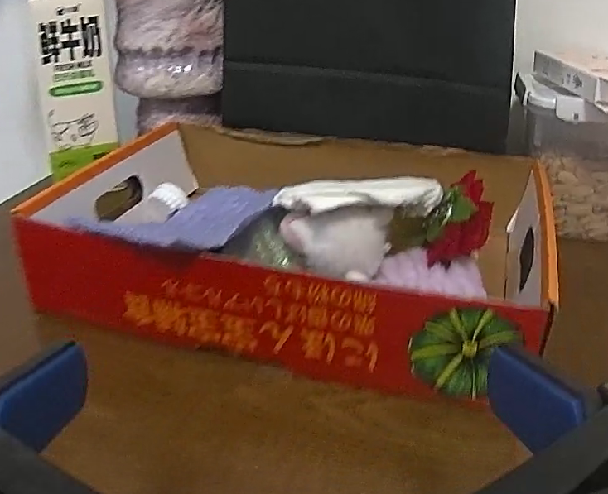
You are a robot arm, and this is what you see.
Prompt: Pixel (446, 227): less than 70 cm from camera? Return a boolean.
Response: true

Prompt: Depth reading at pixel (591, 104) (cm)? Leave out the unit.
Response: 42.1

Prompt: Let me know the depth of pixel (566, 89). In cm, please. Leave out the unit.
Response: 45.0

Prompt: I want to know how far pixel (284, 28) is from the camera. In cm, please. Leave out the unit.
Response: 49.1

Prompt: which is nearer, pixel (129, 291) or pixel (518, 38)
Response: pixel (129, 291)

